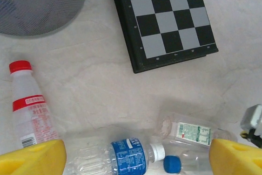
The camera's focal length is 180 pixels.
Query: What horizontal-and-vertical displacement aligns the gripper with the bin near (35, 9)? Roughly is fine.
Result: Left 5 inches, then up 2 inches.
